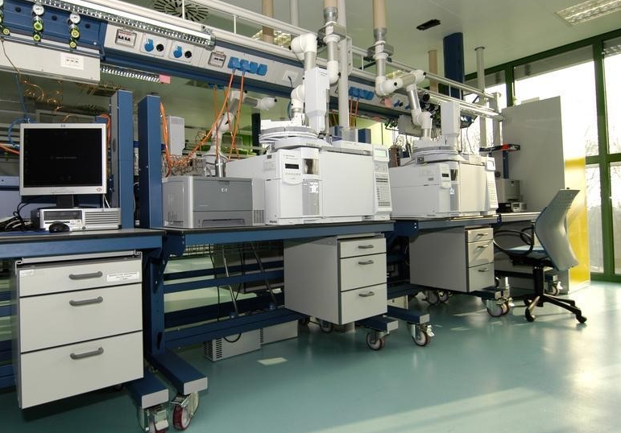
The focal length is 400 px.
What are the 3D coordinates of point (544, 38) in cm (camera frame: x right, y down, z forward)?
(292, -223, 500)

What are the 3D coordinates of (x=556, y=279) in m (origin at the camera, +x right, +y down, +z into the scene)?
(2.57, 0.66, 4.15)

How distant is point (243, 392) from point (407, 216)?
1.81 meters

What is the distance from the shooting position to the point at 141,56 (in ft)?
8.16

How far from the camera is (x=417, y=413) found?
1.80 m

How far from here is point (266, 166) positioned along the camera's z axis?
7.03 ft

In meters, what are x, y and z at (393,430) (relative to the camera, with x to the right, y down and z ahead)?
(0.35, 0.90, 1.66)

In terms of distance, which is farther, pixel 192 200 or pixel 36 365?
pixel 192 200

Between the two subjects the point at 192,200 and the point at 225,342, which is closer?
the point at 192,200

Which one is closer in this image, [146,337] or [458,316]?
[146,337]

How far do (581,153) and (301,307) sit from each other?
4072 mm

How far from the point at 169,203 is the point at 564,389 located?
2.23 metres

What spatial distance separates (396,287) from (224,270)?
1462 mm

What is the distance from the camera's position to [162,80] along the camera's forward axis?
2760 mm

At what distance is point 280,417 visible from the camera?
5.87 feet

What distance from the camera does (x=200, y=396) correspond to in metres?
2.02

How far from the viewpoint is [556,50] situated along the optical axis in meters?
5.30

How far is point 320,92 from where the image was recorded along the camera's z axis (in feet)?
7.80

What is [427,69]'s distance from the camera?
5.77 meters

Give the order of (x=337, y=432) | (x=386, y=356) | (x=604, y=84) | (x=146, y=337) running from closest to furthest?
1. (x=337, y=432)
2. (x=146, y=337)
3. (x=386, y=356)
4. (x=604, y=84)

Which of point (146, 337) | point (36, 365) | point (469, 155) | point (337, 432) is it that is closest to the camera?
point (36, 365)

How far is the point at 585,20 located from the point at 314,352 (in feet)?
15.8

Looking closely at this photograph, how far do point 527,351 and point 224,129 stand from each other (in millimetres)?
2506
